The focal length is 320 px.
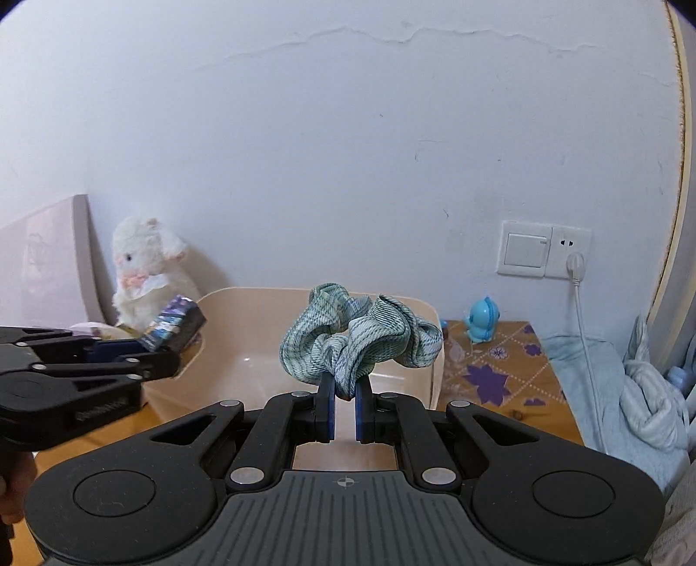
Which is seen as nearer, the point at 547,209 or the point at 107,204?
the point at 547,209

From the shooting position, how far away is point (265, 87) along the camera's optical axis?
0.384 metres

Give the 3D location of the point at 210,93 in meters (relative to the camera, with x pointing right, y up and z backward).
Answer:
(-0.208, 0.331, -0.393)

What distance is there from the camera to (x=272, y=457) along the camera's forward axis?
0.063 metres

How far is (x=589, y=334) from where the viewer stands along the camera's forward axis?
0.507 m

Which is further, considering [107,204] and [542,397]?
[107,204]

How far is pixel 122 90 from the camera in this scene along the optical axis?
1.270 feet

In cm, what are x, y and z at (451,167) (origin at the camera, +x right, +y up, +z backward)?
(15.1, 19.8, -41.4)

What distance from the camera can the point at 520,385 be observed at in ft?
1.269

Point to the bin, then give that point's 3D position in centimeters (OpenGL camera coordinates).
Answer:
(422, 381), at (9.4, -8.9, -38.1)

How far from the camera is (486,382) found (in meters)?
0.402

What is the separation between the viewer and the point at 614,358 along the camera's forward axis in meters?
0.440

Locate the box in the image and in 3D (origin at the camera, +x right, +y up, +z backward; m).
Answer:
(174, 325), at (-0.119, -0.012, -0.205)

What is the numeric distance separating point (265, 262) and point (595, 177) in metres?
0.570

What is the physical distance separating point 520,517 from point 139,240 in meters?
0.543

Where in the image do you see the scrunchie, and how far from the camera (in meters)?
(361, 335), 0.128 meters

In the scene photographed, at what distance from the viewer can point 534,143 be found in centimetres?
36.9

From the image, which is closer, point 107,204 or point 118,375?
point 118,375

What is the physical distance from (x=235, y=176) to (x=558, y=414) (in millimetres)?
574

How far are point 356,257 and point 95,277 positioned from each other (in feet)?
1.996
